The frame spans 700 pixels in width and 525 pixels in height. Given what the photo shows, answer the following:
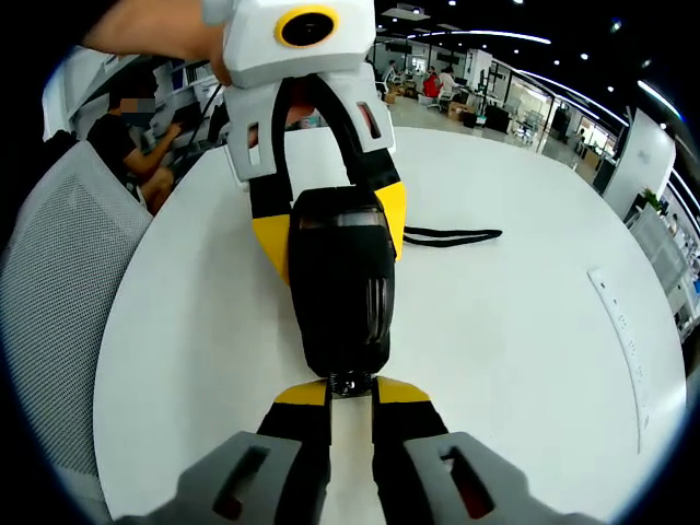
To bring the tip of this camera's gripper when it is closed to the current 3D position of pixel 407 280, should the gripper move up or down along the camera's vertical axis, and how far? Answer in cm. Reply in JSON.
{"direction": "up", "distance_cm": 5.5}

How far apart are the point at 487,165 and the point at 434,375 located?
380 mm

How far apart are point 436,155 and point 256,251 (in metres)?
0.318

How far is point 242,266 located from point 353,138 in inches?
5.19

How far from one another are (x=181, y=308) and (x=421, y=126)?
11.303 ft

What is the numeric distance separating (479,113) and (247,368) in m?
4.787

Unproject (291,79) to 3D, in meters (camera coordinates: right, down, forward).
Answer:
(-0.037, -0.115, 0.100)

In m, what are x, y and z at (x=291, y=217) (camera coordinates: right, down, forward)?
(-0.026, -0.023, 0.095)

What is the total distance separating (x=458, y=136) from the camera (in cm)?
43.7

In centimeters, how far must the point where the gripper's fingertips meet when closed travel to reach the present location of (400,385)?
3.7

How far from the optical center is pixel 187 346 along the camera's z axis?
0.130m

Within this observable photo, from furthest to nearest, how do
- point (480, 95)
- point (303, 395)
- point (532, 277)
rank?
point (480, 95) > point (532, 277) > point (303, 395)

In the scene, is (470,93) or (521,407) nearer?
(521,407)

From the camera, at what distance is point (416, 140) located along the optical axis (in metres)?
0.377

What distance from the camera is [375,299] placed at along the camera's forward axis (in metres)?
0.086

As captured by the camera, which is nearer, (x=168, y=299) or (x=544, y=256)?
(x=168, y=299)

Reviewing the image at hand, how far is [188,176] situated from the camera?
302mm

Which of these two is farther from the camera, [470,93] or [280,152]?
[470,93]

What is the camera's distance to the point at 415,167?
29.5 cm

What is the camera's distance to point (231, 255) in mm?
185

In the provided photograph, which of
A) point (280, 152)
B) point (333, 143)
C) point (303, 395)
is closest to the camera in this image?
point (303, 395)

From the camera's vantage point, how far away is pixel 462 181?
11.05 inches

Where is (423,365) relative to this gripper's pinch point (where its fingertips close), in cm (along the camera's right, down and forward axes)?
(4.0, -0.3, 0.5)

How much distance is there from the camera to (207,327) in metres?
0.141

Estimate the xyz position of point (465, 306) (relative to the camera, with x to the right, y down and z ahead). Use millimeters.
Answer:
(84, 26, 157)

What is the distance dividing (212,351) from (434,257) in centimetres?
18.6

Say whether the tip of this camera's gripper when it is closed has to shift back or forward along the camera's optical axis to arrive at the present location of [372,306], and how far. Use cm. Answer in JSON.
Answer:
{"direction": "back", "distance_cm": 3.9}
